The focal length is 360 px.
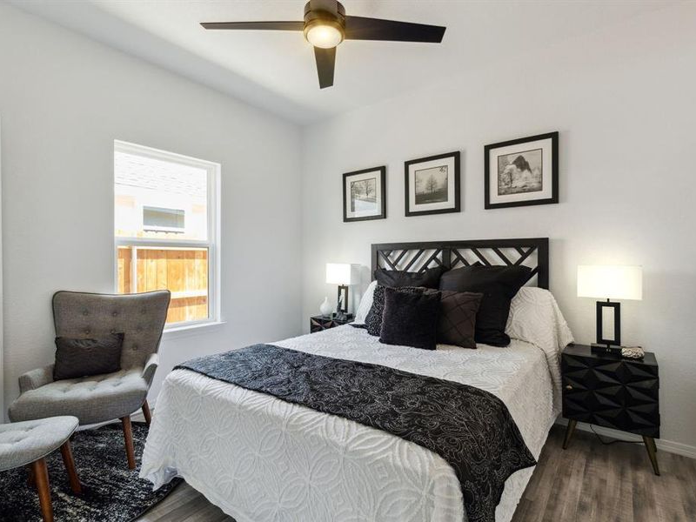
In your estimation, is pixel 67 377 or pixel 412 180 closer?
pixel 67 377

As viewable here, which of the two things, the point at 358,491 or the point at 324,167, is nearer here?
the point at 358,491

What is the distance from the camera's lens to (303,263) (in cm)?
443

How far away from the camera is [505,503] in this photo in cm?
142

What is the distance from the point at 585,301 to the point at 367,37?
2347 millimetres

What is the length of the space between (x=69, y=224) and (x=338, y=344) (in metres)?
2.11

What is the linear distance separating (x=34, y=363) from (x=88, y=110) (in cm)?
183

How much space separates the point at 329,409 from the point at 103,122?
2.76 meters

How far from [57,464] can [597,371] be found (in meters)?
3.34

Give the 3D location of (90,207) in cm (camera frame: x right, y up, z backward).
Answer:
(-192, 40, -267)

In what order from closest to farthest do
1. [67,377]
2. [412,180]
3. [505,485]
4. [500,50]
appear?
[505,485] < [67,377] < [500,50] < [412,180]

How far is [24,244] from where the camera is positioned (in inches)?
92.3

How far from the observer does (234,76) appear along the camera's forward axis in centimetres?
319

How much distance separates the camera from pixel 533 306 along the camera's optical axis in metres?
2.56

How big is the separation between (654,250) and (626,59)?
1.34m

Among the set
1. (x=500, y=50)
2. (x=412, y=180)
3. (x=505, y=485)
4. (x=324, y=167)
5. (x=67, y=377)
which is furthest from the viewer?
(x=324, y=167)

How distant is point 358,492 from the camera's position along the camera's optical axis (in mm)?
1176

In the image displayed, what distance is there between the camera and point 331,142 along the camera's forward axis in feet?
13.6

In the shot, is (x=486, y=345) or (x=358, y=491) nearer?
(x=358, y=491)

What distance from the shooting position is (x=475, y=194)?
10.3 feet

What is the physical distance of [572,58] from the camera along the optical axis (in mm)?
2666

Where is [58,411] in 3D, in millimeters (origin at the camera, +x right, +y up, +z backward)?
(-1573, -816, -1939)

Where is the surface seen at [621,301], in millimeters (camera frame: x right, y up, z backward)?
(1943, -287, -2535)
